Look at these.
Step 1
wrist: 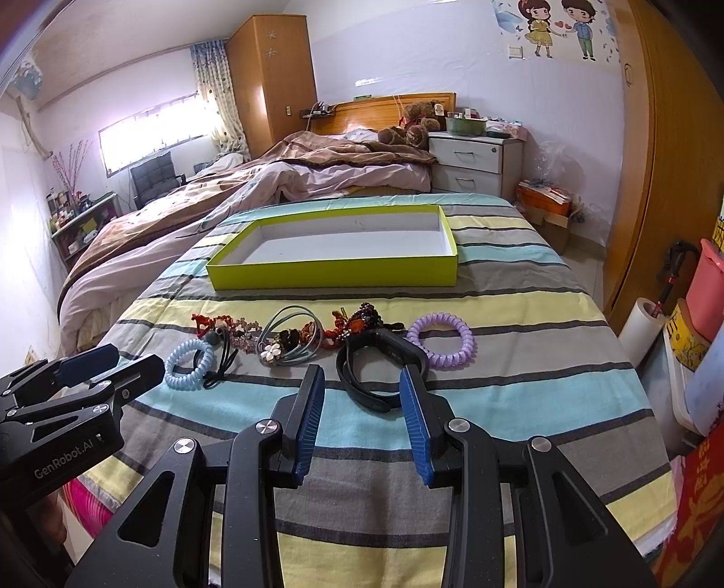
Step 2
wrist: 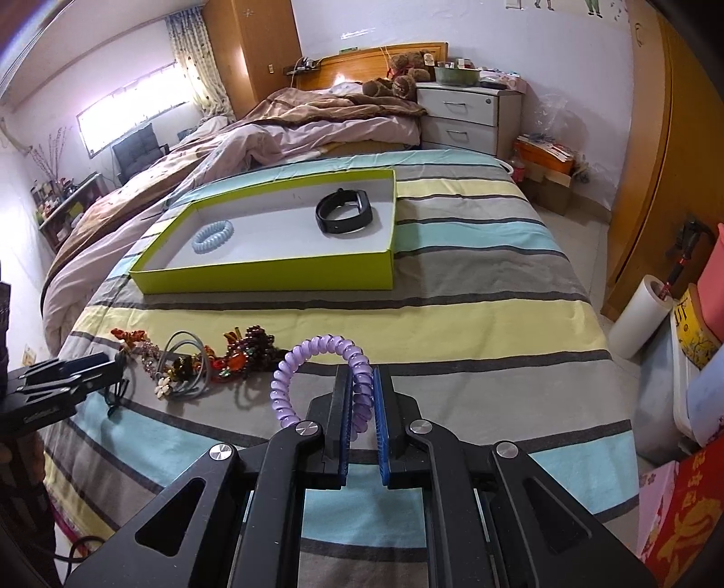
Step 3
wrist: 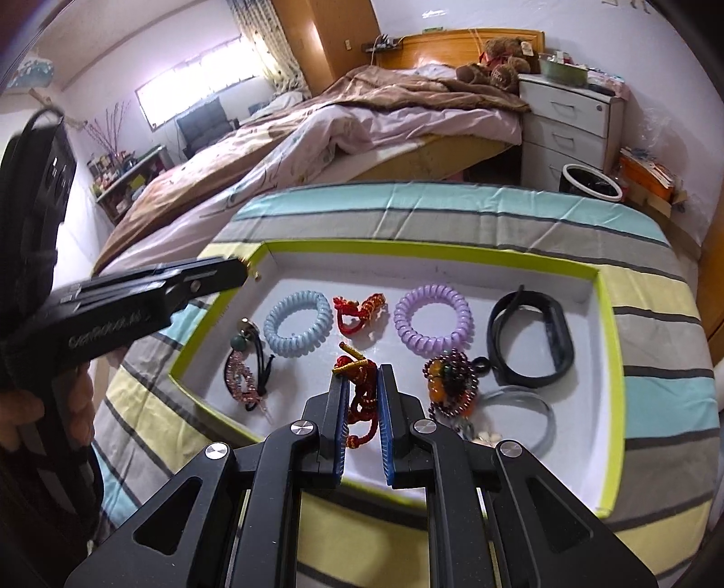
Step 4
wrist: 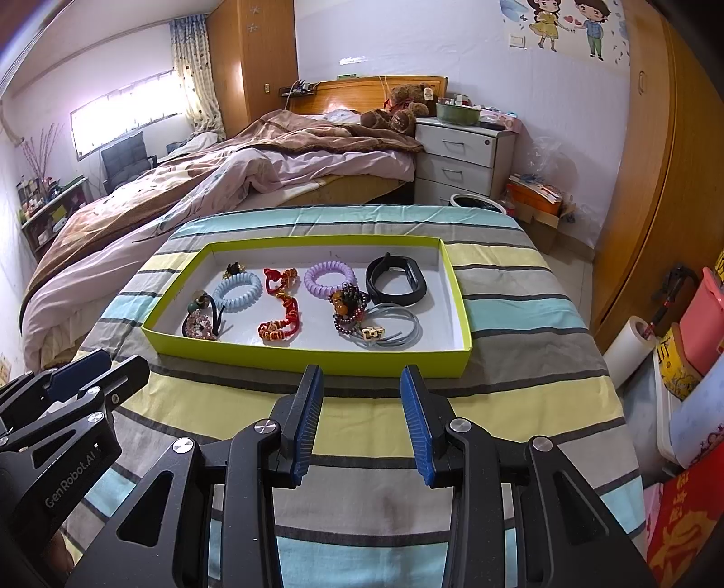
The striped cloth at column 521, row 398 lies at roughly 0.176 metres from the camera.
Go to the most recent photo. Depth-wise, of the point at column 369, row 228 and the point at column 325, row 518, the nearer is the point at column 325, row 518.
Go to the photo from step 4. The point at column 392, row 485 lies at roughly 0.142 metres from the camera.
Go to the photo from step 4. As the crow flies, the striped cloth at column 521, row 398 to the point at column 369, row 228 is 0.280 metres.
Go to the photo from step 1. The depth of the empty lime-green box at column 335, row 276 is 0.274 metres.
